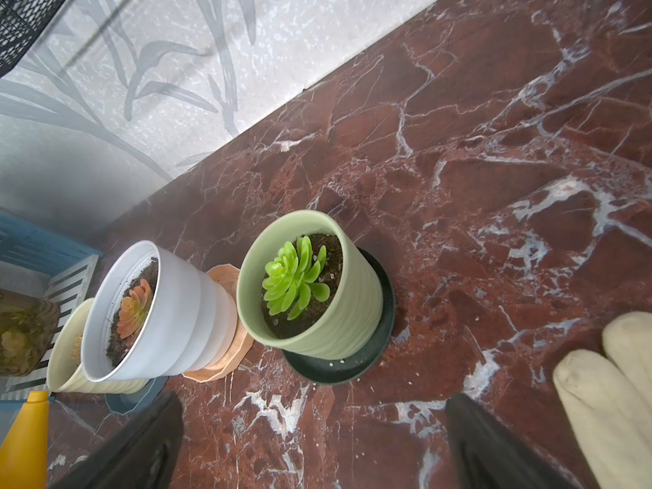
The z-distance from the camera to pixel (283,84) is 0.498 metres.
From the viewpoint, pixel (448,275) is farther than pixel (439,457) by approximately 0.046 metres.
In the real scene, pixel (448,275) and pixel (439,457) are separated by 0.129 metres, point to point.
